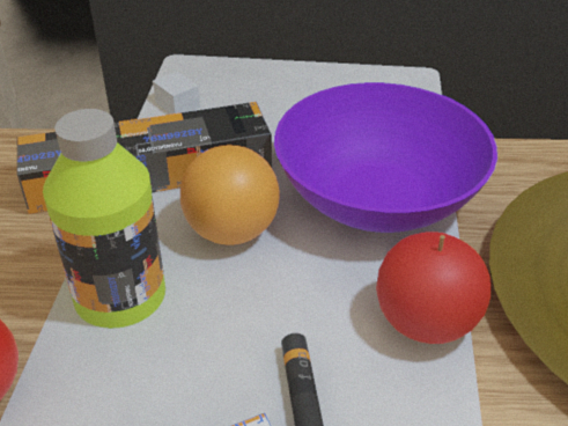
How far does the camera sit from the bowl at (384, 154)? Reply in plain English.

I'd say 56.7 centimetres.

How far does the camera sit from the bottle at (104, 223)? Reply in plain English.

I'd say 39.0 centimetres.

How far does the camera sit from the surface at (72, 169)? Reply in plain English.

I'd say 38.2 centimetres.

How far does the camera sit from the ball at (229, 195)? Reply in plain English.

I'd say 45.5 centimetres.

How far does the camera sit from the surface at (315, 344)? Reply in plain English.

I'd say 43.6 centimetres.

